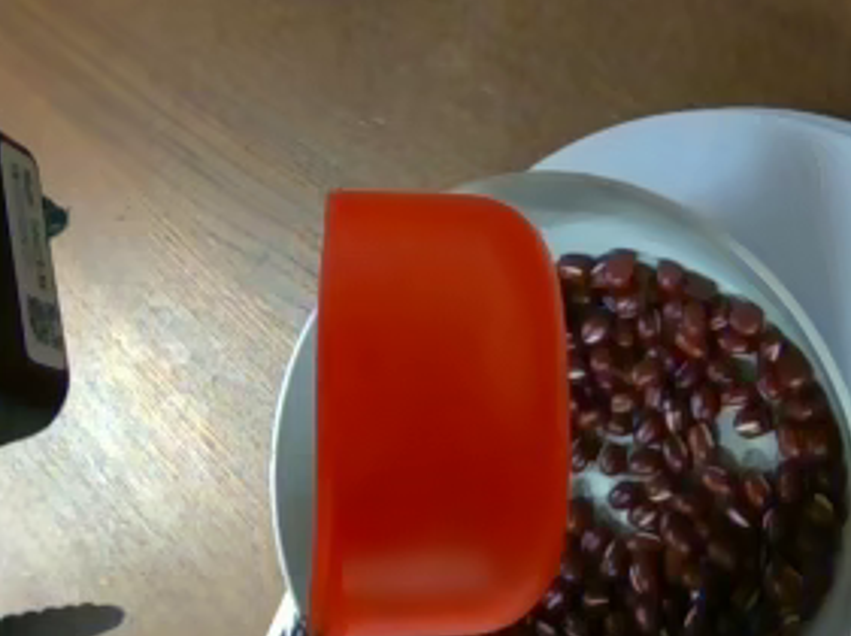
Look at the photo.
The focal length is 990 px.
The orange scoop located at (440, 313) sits 0.099 m from the camera.
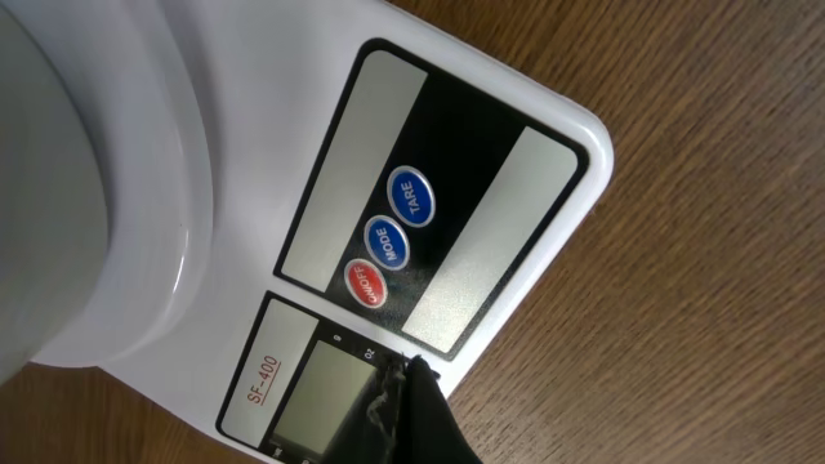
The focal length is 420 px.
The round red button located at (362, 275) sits 0.113 m from the camera.
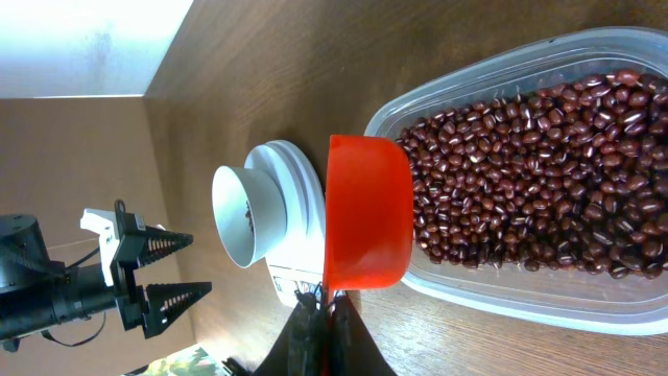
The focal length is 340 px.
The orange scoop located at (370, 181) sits 0.105 m from the camera.
